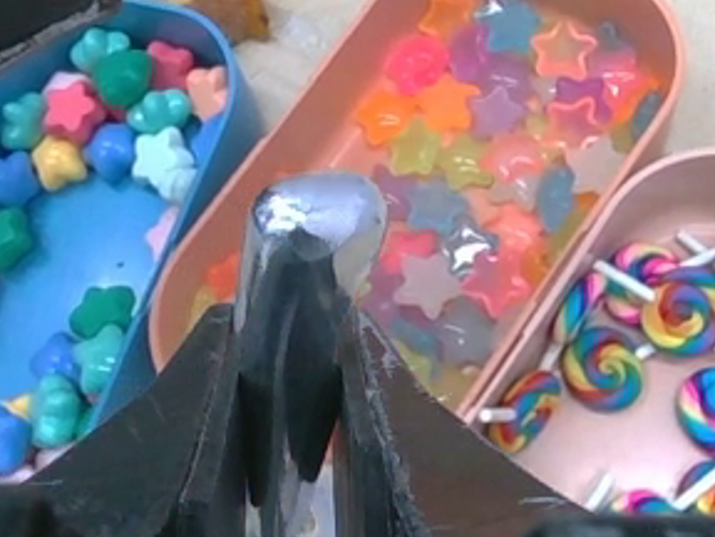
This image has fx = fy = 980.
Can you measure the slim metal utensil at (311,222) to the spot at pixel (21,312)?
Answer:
About 26.9 centimetres, straight-line.
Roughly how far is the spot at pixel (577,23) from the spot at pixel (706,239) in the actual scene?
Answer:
Roughly 8.6 centimetres.
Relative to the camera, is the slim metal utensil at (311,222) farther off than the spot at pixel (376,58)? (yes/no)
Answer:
no
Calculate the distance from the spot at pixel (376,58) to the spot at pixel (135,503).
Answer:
Somewhere around 27.8 centimetres.
